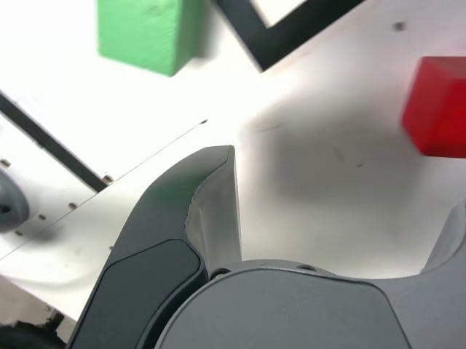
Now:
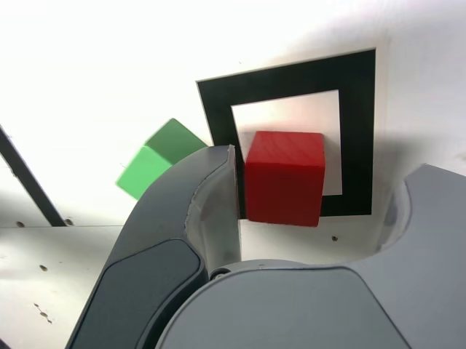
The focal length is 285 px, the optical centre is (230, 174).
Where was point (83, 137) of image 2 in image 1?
[72, 59]
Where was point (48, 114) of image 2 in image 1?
[31, 50]
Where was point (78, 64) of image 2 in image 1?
out of view
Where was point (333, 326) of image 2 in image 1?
on the gripper
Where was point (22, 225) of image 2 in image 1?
[74, 206]
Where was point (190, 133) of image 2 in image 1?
out of view
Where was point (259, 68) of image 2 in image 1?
out of view
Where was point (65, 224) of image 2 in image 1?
[105, 183]
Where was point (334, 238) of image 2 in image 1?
[400, 28]
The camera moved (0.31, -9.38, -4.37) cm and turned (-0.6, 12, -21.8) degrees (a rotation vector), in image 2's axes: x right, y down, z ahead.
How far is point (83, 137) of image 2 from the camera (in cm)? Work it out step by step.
In image 1: (72, 59)
Lens distortion: small
Corrected for the turn = (72, 59) rotated by (0.6, -12, 21.8) degrees = (50, -30)
Shift in y = -30 - 137 = -167 px
Pixels from centre = -30 - 174 = -204 px
Depth = (focal length · move down - pixels from centre · move ahead) / shift = (285 · (-9.38) - (-204) · (-4.37)) / (-167) = (-2673.3 - 891.48) / (-167) = -3564.78 / (-167) = 21.3 cm
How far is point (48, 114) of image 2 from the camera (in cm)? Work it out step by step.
In image 1: (31, 50)
Lens distortion: small
Corrected for the turn = (31, 50) rotated by (0.6, -12, 21.8) degrees = (4, -65)
Shift in y = -65 - 114 = -179 px
Pixels from centre = -65 - 174 = -239 px
Depth = (focal length · move down - pixels from centre · move ahead) / shift = (285 · (-9.38) - (-239) · (-4.37)) / (-179) = (-2673.3 - 1044.43) / (-179) = -3717.73 / (-179) = 20.8 cm
